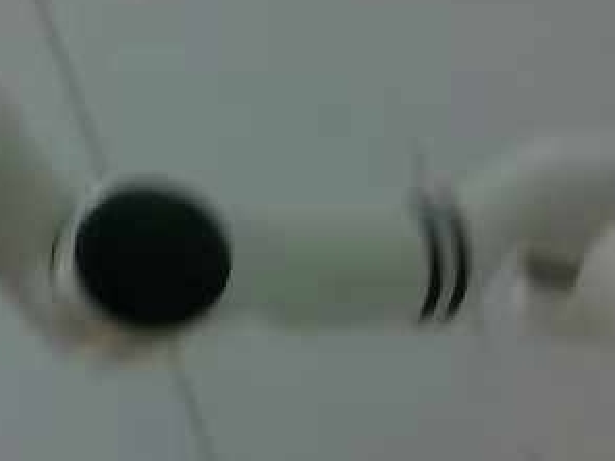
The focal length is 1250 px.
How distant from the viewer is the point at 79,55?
1599 mm

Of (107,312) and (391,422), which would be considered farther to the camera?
(391,422)

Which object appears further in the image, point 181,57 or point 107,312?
point 181,57

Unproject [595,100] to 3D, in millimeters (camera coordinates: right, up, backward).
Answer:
(324, 146, -1481)

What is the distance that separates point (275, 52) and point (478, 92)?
24.9 centimetres

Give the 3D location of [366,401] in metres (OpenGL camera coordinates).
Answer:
(0.073, -0.211, -1.549)

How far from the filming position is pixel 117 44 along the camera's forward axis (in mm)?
1590

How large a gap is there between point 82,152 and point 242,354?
0.33m

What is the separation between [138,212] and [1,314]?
4.023ft

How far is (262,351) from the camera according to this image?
5.155ft

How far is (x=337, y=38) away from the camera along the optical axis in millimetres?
1537

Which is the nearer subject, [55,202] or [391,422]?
[55,202]

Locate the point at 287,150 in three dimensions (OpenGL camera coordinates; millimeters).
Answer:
(-24, 98, -1554)

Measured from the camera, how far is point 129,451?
1.61 metres

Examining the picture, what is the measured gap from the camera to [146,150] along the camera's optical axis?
62.54 inches

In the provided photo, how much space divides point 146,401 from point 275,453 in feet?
0.59

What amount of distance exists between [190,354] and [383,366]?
0.25 meters

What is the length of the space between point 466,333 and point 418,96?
0.943 feet

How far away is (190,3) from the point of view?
5.150 ft

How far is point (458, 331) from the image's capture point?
1.52 m

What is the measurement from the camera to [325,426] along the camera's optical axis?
61.44 inches
